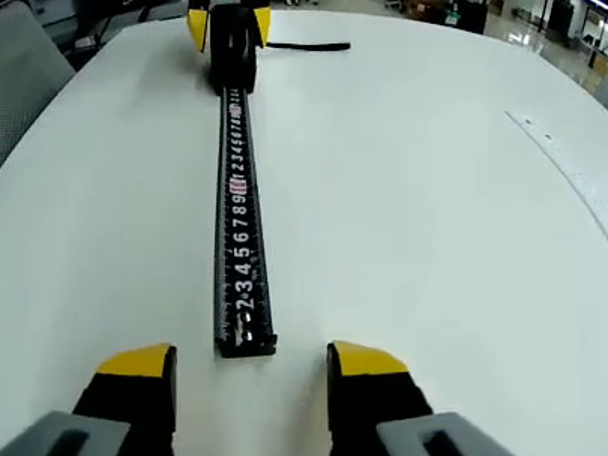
From the viewpoint of this photo, the point at 288,390 is 13.1 cm away.
Of the point at 261,291 and the point at 412,254, the one farther from the camera is the point at 412,254.
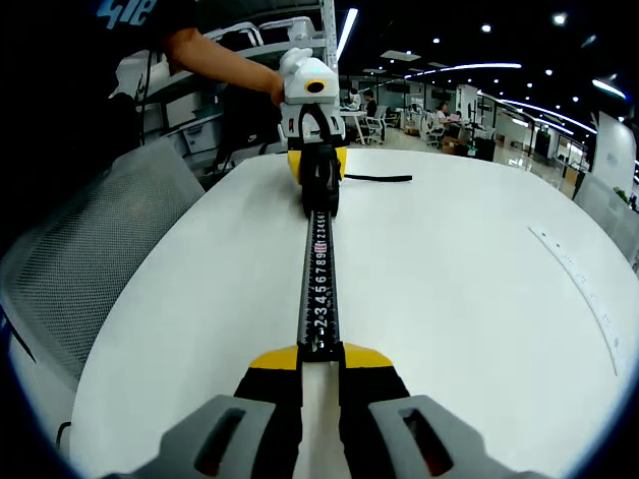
From the viewpoint of this photo, the point at 420,216 is 26.5 cm away.
Of the point at 182,272 and the point at 243,355, the one farther from the camera is the point at 182,272.
